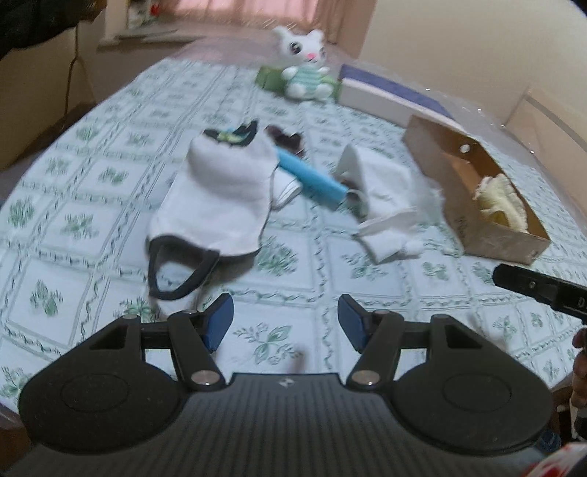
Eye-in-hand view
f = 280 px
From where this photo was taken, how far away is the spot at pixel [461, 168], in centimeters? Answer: approximately 52.7 cm
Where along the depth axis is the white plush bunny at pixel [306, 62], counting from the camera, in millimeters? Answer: approximately 503 mm
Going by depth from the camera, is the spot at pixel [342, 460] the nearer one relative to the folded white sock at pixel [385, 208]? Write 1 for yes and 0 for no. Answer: 1
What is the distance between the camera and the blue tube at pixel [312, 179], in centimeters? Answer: approximately 31.4 cm
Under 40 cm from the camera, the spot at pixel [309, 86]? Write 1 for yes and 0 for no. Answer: 0
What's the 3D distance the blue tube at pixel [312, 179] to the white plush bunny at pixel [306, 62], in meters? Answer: approximately 0.357 m
